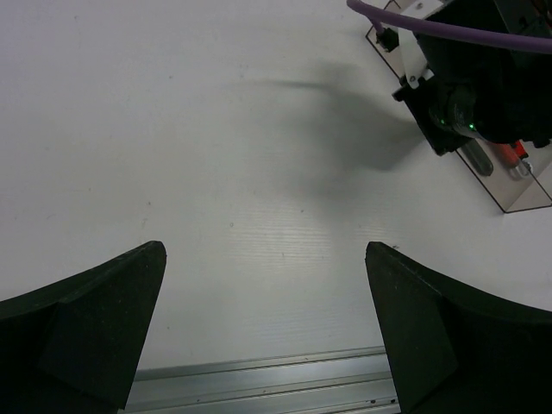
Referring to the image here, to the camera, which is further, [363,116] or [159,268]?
[363,116]

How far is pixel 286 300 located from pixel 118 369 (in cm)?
28.2

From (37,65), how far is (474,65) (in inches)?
16.83

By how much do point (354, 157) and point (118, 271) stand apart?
369 millimetres

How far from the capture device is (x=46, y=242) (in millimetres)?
332

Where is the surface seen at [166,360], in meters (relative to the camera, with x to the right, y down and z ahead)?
(-0.114, 0.152, 0.340)

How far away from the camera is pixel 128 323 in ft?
0.379

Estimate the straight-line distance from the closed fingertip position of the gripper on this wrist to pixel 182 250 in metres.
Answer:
0.235

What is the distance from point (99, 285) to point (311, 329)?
1.043 feet

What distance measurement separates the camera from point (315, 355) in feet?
1.234

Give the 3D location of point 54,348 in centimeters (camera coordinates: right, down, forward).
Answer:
(-5.2, 3.2, 7.8)

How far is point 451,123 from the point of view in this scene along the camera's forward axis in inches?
12.20

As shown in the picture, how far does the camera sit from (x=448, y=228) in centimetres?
44.8

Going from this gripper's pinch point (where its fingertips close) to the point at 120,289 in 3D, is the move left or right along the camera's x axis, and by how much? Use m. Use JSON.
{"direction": "left", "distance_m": 0.046}

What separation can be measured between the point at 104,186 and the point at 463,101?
35.3 cm

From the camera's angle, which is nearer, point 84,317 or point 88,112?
point 84,317

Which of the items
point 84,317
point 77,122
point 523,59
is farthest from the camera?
point 77,122

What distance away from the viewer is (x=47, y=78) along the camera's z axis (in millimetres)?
360

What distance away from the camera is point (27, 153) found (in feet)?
1.124

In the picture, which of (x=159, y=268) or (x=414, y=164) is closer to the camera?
(x=159, y=268)

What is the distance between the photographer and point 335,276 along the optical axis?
1.306 feet

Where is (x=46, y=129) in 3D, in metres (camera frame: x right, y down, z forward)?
(-0.245, -0.086, 0.351)

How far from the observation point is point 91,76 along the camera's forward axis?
1.222ft

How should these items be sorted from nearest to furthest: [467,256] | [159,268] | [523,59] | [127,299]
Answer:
[127,299], [159,268], [523,59], [467,256]

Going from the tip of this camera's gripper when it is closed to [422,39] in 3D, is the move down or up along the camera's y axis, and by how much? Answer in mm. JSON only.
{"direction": "up", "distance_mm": 155}

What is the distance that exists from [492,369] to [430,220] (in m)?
0.414

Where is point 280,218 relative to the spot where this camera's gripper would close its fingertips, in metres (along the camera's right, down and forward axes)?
(0.009, -0.008, 0.246)
